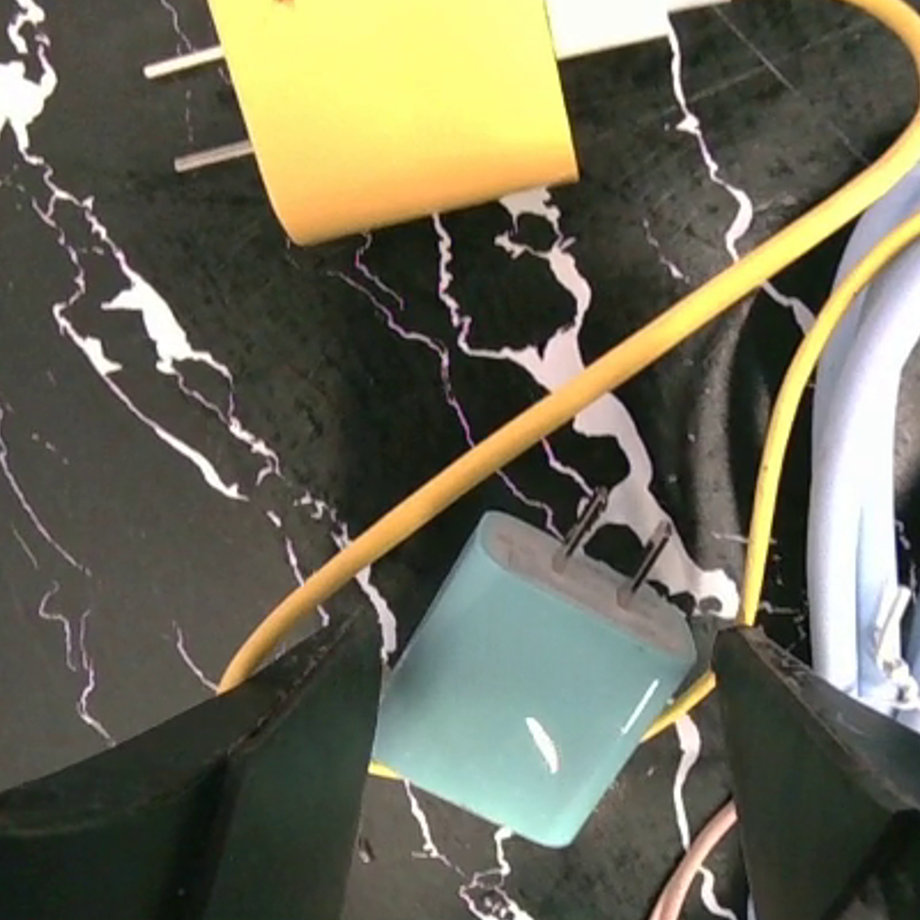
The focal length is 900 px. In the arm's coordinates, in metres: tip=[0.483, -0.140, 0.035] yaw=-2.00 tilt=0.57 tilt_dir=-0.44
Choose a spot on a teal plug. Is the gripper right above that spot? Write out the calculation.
Teal plug: pixel (527, 702)
Spot straight below the gripper: (553, 637)
Error right in the picture ≈ -0.004 m
Error up in the picture ≈ -0.006 m
Picture right, in the arm's axes = (cos(yaw), sin(yaw)) = (cos(-2.00), sin(-2.00)) = (-0.416, -0.909)
Picture up, in the arm's axes = (-sin(yaw), cos(yaw)) = (0.909, -0.416)
Move = error right * picture right + error up * picture up = -0.004 * (-0.416, -0.909) + (-0.006) * (0.909, -0.416) = (-0.004, 0.006) m
New position = tip + move = (0.483, -0.140) + (-0.004, 0.006) = (0.479, -0.134) m
Length of the move = sqrt((-0.004)^2 + 0.006^2) = 0.007 m
Lined up (within 0.02 m)? 0.007 < 0.02, so yes
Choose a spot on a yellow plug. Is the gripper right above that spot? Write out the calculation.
Yellow plug: pixel (389, 88)
Spot straight below the gripper: (553, 637)
Error right in the picture ≈ -0.022 m
Error up in the picture ≈ 0.081 m
Picture right, in the arm's axes = (cos(yaw), sin(yaw)) = (cos(-2.00), sin(-2.00)) = (-0.416, -0.909)
Picture up, in the arm's axes = (-sin(yaw), cos(yaw)) = (0.909, -0.416)
Move = error right * picture right + error up * picture up = -0.022 * (-0.416, -0.909) + 0.081 * (0.909, -0.416) = (0.083, -0.014) m
New position = tip + move = (0.483, -0.140) + (0.083, -0.014) = (0.566, -0.154) m
Length of the move = sqrt(0.083^2 + (-0.014)^2) = 0.084 m
Lined up (within 0.02 m)? 0.084 >= 0.02, so no
